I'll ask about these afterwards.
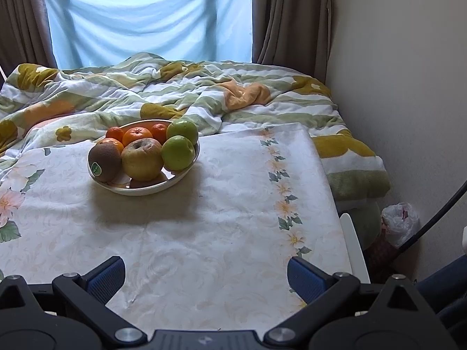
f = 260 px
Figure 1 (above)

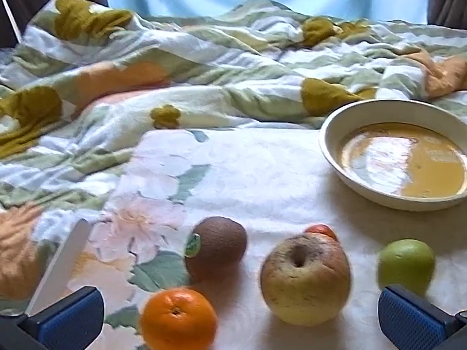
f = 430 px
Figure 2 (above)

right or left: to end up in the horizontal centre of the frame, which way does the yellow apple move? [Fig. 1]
right
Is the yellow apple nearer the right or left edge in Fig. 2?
right
